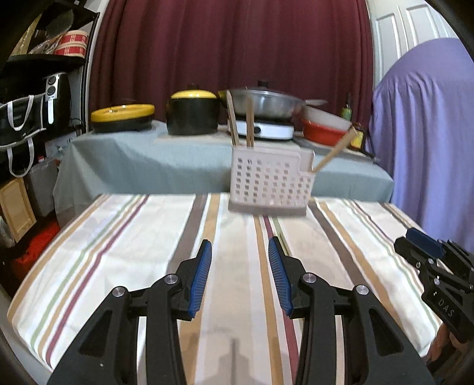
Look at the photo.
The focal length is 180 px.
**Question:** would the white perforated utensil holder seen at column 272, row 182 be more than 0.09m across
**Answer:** yes

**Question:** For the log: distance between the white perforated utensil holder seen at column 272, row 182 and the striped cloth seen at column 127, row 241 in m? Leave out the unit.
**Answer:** 0.309

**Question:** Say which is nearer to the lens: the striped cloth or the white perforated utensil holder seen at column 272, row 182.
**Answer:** striped cloth

